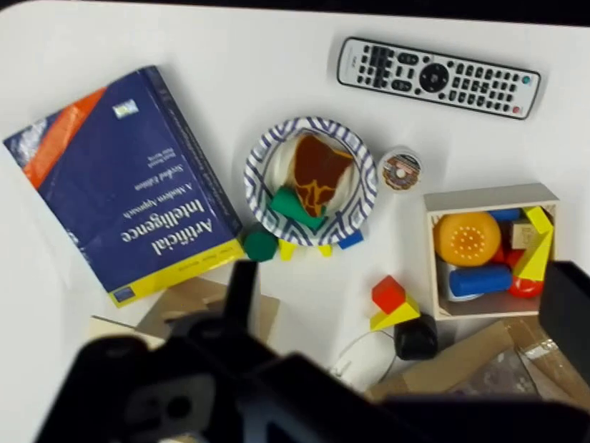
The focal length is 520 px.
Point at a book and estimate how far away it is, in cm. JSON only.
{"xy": [109, 158], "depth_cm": 59.3}
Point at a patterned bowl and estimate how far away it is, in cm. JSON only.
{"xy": [341, 224], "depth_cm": 60.0}
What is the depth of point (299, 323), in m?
0.69
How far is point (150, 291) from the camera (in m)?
0.64
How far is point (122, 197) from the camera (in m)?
0.61
